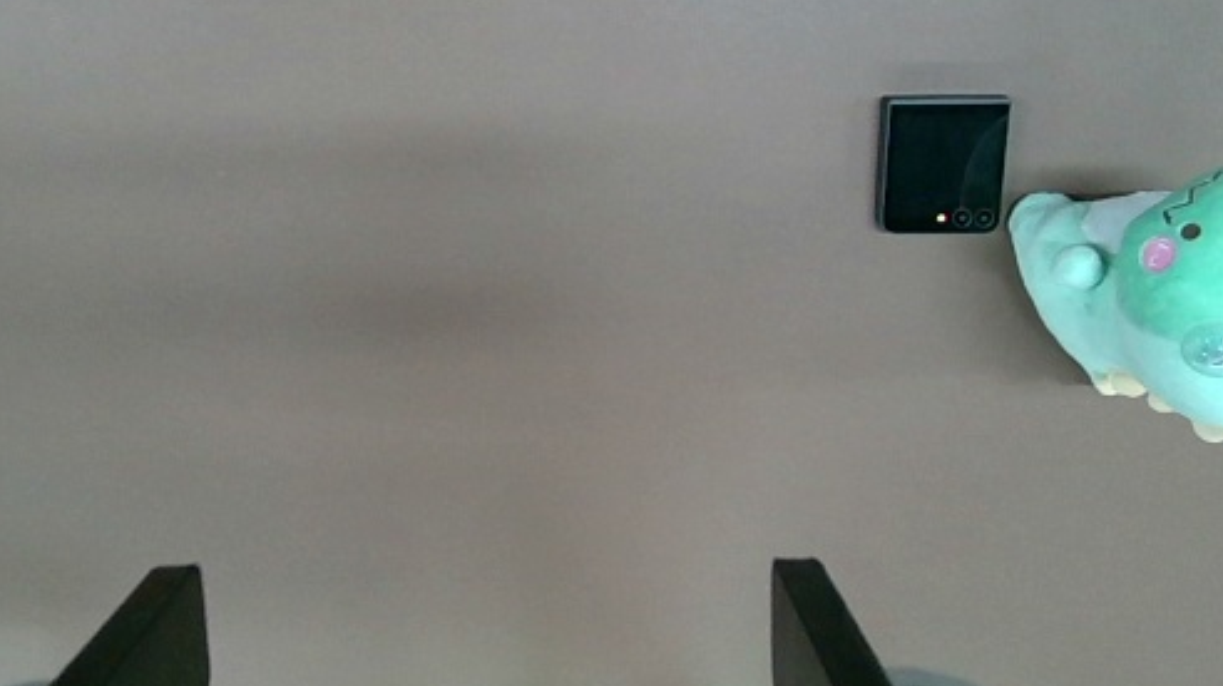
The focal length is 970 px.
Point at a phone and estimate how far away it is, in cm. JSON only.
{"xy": [940, 140], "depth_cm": 58.1}
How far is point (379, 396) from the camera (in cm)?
65.8
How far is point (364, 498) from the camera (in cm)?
67.9
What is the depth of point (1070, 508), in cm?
64.1
